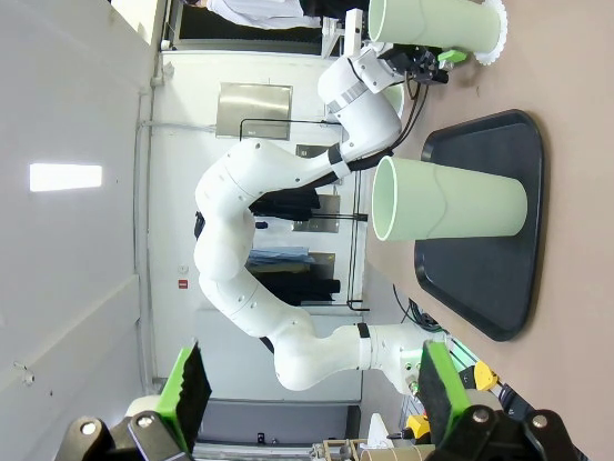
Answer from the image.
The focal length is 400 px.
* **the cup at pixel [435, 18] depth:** 423 millimetres
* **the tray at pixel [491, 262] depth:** 466 millimetres
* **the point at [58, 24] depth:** 2092 millimetres
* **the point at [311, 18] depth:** 2441 millimetres
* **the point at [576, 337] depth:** 301 millimetres
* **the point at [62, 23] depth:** 2140 millimetres
